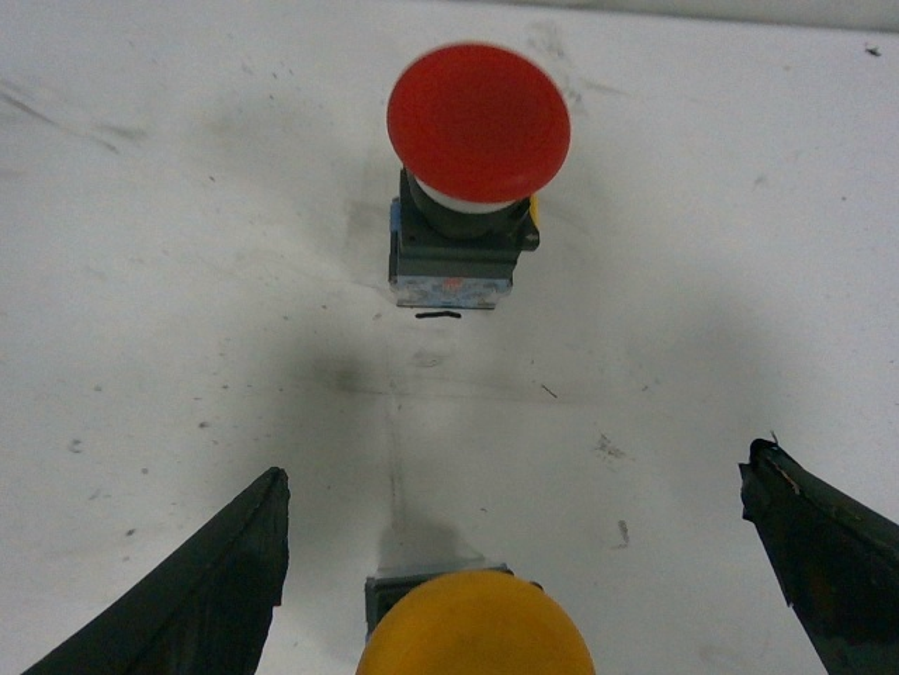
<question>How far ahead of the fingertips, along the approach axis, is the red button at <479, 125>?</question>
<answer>0.046 meters</answer>
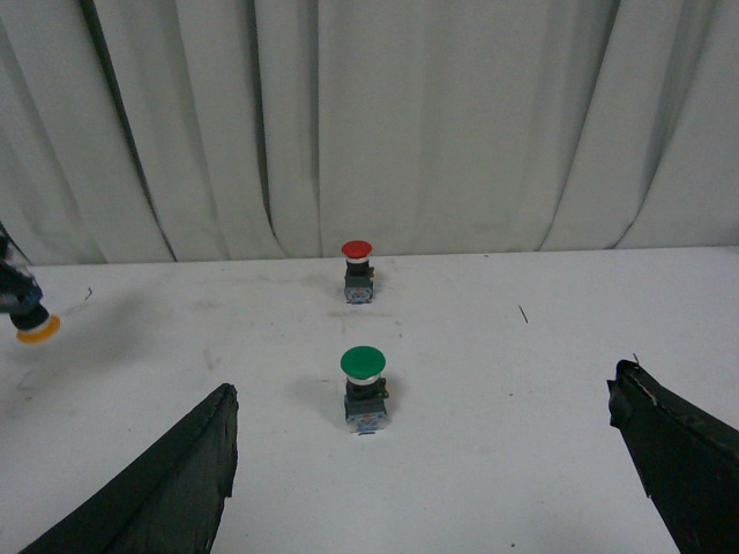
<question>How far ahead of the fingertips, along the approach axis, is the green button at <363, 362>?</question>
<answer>0.229 meters</answer>
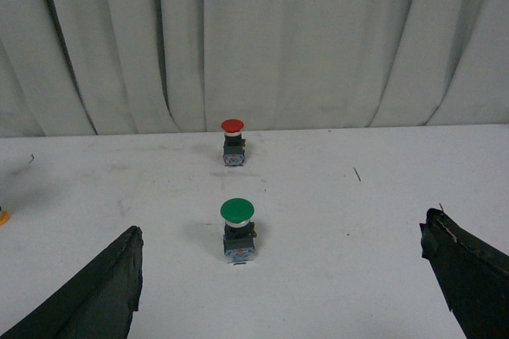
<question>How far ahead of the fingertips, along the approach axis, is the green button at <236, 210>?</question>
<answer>0.230 meters</answer>
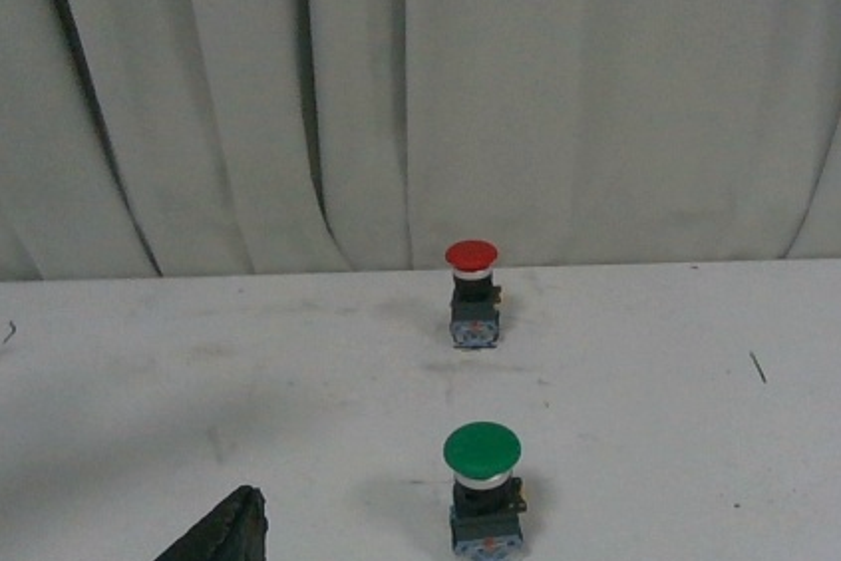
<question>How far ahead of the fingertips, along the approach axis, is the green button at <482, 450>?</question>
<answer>0.230 meters</answer>
